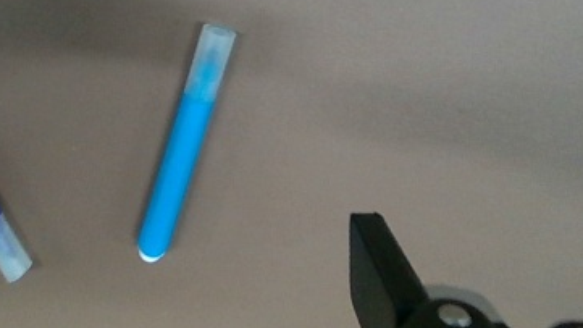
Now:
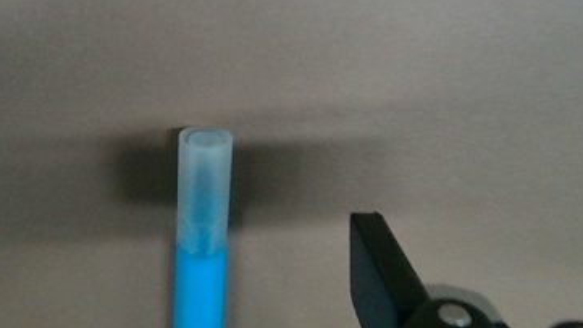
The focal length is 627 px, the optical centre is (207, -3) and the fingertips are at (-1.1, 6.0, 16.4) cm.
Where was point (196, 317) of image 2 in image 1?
[186, 139]
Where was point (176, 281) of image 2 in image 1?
[178, 116]
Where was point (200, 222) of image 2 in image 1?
[204, 80]
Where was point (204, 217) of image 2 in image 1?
[207, 77]
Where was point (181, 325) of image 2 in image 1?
[175, 143]
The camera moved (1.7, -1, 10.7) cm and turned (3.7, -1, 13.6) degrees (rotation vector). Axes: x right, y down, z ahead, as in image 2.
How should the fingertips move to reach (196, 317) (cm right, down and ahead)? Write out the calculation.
In image 1: (186, 139)
Lens distortion: small
Corrected for the turn = (186, 139) rotated by (-3.7, 1, -13.6) degrees = (236, 182)
Parallax in y = 182 − 317 = -135 px
Pixels from centre = 182 − (-3) = 185 px
Depth = (focal length × move down − pixels from centre × move ahead) / parallax = (627 × (-1) − 185 × 10.7) / (-135) = (-627 − 1979.5) / (-135) = -2606.5 / (-135) = 19.3 cm
Right of the camera = (x − centre x) × depth / focal length = (196 − 207) × 19.3 / 627 = -0.3 cm
Down from the camera = (y − centre y) × depth / focal length = (317 − (-3)) × 19.3 / 627 = 9.9 cm
From the fingertips = (right, down, depth) − fingertips = (-0.3, 9.9, 19.3) − (-1.1, 6.0, 16.4) = (0.8, 3.9, 2.9) cm
Between the fingers? no
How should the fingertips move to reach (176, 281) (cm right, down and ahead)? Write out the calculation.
In image 1: (178, 116)
Lens distortion: small
Corrected for the turn = (178, 116) rotated by (-3.7, 1, -13.6) degrees = (223, 160)
Parallax in y = 160 − 281 = -121 px
Pixels from centre = 160 − (-3) = 163 px
Depth = (focal length × move down − pixels from centre × move ahead) / parallax = (627 × (-1) − 163 × 10.7) / (-121) = (-627 − 1744.1) / (-121) = -2371.1 / (-121) = 19.6 cm
Right of the camera = (x − centre x) × depth / focal length = (176 − 207) × 19.6 / 627 = -1.0 cm
Down from the camera = (y − centre y) × depth / focal length = (281 − (-3)) × 19.6 / 627 = 8.9 cm
From the fingertips = (right, down, depth) − fingertips = (-1.0, 8.9, 19.6) − (-1.1, 6.0, 16.4) = (0.1, 2.9, 3.2) cm
Between the fingers? no
